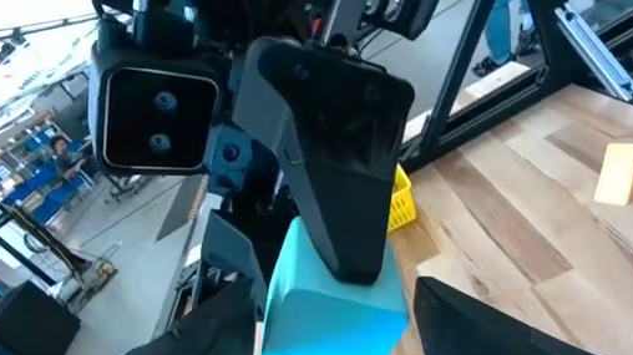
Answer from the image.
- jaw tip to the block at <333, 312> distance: 18 mm
